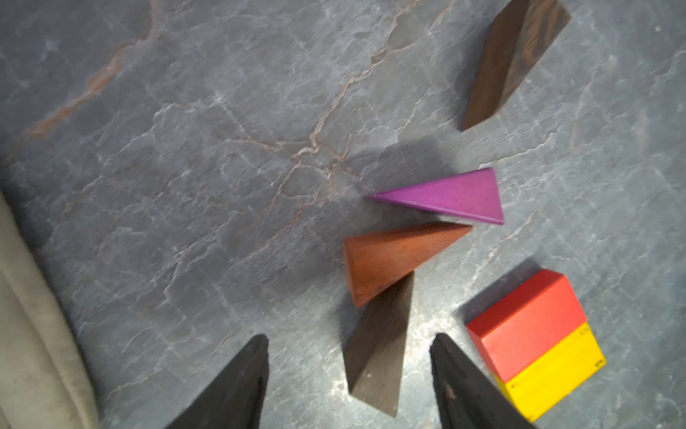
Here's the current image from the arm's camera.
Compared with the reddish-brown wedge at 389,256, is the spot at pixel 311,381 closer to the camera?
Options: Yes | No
No
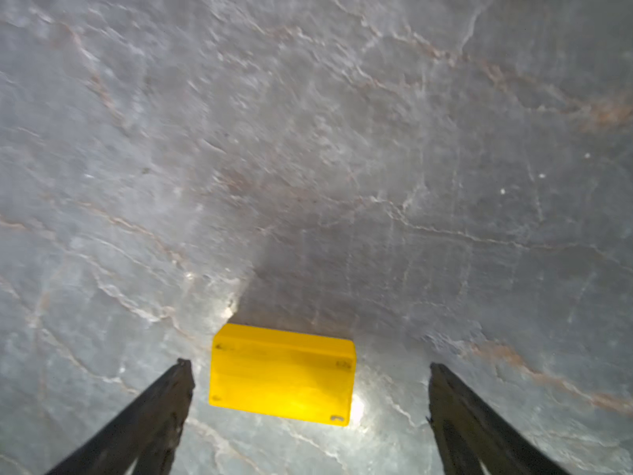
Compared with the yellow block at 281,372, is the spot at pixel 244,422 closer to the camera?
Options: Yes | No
No
